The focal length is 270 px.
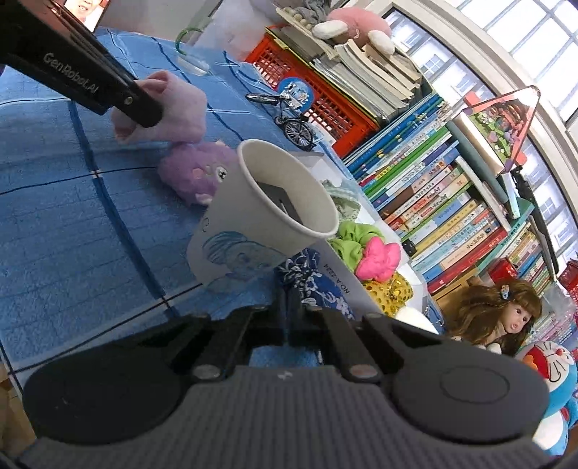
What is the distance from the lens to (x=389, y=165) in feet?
1.750

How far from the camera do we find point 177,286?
0.163 m

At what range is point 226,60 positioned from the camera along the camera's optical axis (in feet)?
1.783

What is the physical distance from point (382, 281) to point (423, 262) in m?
0.358

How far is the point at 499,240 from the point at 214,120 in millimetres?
579

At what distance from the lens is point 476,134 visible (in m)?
0.455

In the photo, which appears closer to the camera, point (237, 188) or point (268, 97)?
point (237, 188)

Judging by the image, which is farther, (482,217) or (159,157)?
(482,217)

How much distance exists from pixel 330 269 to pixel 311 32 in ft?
1.677

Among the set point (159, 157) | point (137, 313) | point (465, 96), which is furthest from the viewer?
point (465, 96)

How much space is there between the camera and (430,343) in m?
0.068

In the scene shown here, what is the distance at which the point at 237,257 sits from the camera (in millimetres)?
157

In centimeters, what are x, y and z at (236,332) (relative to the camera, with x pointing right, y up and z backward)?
(-1.5, -3.1, -7.6)

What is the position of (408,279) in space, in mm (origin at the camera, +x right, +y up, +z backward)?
(219, -88, -441)

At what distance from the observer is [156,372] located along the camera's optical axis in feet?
0.170

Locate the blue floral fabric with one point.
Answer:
(314,284)

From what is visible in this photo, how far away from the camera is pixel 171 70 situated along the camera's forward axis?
0.348 metres

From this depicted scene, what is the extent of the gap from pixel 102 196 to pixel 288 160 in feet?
0.448
